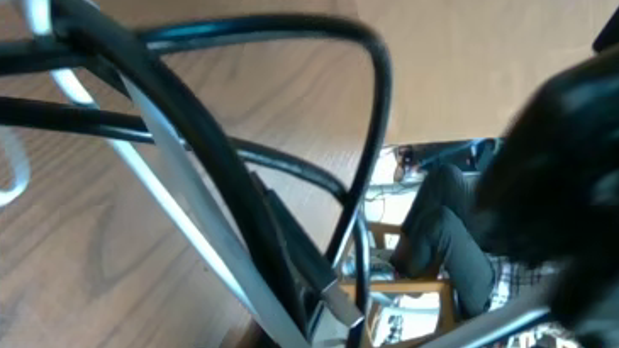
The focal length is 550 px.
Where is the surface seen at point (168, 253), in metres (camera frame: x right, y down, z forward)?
(-0.102, 0.058, 0.405)

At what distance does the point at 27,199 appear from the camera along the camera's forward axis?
0.999ft

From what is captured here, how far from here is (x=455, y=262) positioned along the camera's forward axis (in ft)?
5.909

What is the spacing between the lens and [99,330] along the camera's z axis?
0.343 meters

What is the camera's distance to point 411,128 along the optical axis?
0.880 m

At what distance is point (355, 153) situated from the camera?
76.0 centimetres

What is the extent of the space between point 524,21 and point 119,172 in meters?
0.577

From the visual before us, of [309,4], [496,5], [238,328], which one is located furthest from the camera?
[496,5]

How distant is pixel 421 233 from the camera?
183.8 cm

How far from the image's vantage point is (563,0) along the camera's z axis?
2.253 feet

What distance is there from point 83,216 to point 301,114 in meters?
0.318

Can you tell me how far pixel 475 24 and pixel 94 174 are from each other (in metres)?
0.577

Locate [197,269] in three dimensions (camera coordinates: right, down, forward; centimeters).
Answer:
(-8.7, 7.5, 43.5)

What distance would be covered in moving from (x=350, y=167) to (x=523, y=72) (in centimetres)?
27.9

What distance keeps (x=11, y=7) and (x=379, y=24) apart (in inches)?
22.70

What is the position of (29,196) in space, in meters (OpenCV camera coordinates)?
(-0.152, 0.012, 0.306)

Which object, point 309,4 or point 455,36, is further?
point 455,36

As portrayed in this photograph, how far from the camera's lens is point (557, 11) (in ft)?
2.286

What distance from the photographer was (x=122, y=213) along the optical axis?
1.204 feet

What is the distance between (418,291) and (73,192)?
1.712 m

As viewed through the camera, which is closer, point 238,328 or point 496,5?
point 238,328

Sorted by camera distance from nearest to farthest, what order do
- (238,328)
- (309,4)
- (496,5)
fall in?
(238,328), (309,4), (496,5)
